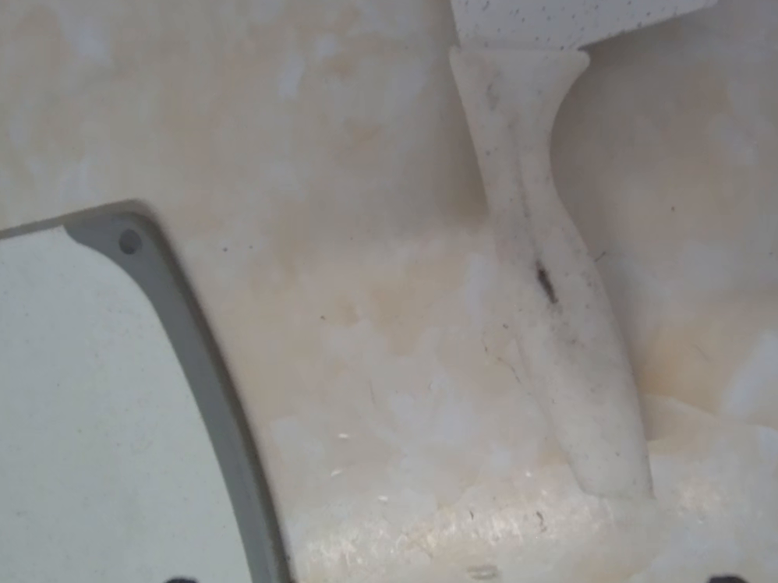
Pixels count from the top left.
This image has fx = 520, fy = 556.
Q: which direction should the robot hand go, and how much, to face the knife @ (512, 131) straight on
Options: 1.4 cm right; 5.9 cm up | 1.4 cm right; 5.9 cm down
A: 1.4 cm right; 5.9 cm up
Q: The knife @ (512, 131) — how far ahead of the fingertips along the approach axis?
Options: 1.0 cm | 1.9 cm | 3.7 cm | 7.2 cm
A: 7.2 cm
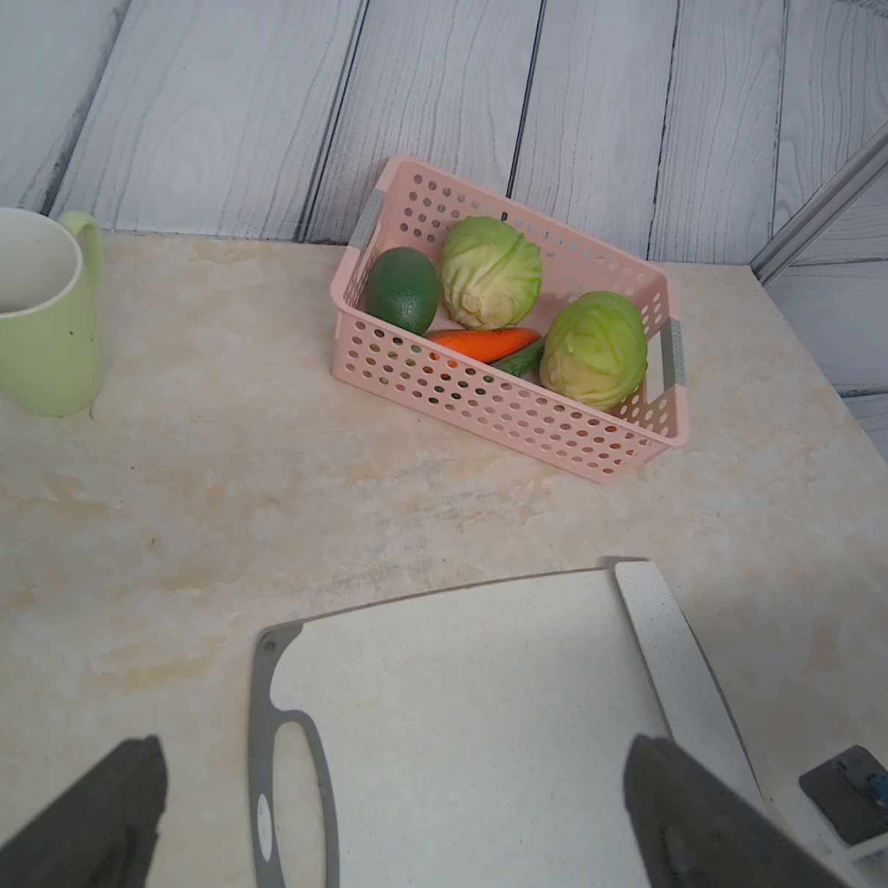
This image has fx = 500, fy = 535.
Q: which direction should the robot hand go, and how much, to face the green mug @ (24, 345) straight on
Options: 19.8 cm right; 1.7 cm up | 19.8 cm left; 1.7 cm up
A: 19.8 cm left; 1.7 cm up
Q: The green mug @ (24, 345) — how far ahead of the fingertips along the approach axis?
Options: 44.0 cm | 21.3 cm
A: 21.3 cm
